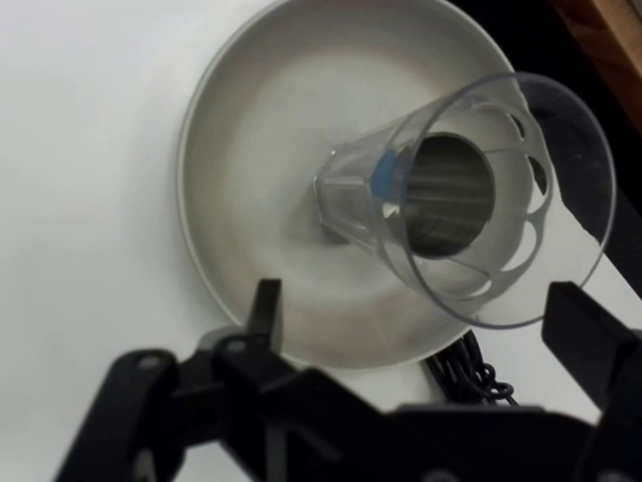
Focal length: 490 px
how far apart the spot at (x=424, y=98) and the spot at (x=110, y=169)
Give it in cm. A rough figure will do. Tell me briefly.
Straight line: 20 centimetres.
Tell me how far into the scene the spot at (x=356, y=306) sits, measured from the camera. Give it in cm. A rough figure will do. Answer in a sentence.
It's 32 centimetres away.
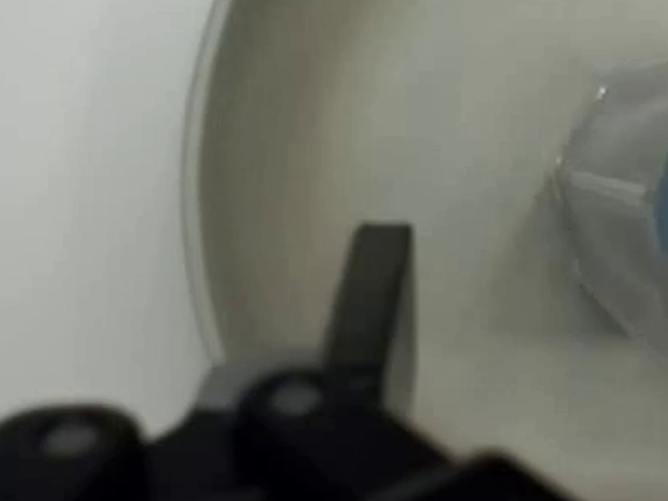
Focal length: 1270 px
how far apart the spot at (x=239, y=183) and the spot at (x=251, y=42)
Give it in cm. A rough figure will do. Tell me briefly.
Straight line: 3 centimetres.
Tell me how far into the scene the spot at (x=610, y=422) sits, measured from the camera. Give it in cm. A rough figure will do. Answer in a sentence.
It's 31 centimetres away.
